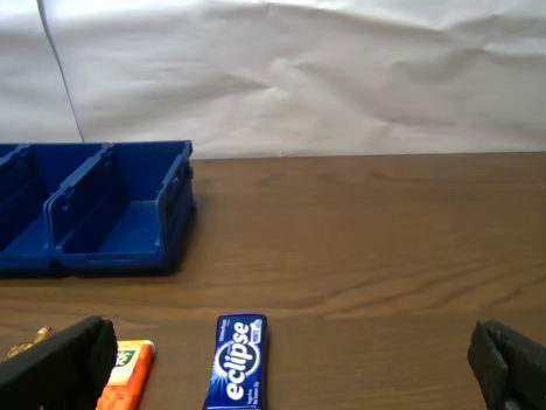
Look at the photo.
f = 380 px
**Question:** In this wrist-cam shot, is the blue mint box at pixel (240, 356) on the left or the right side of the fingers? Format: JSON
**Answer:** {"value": "left"}

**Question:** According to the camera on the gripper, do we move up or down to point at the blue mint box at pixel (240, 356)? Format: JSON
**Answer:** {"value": "down"}

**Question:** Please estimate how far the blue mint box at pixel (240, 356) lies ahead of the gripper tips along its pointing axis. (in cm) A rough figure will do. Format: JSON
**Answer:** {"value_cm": 11}

